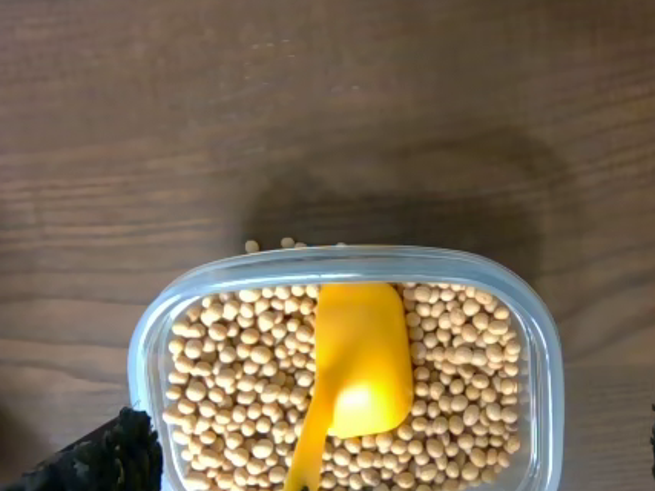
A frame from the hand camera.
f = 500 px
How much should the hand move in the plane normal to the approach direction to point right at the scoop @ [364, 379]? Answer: It's 9mm left and 43mm down.
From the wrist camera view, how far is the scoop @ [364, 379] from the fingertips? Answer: 86mm from the fingertips.
